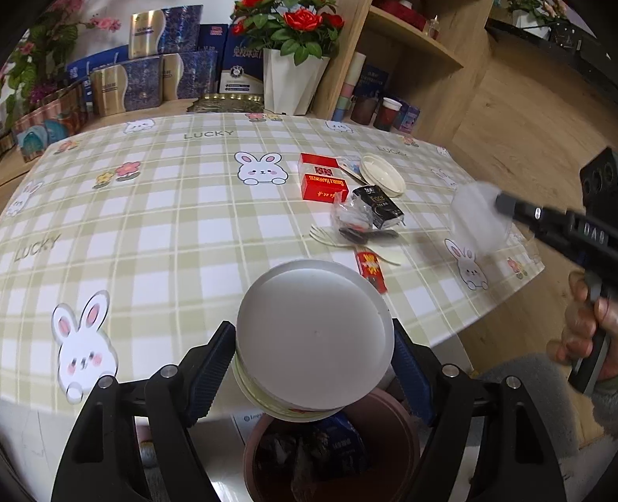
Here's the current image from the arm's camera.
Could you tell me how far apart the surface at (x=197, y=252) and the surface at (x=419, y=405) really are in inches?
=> 8.5 inches
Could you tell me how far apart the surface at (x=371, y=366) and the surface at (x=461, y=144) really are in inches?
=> 38.1 inches
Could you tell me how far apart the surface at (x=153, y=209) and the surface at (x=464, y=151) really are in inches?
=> 38.3 inches
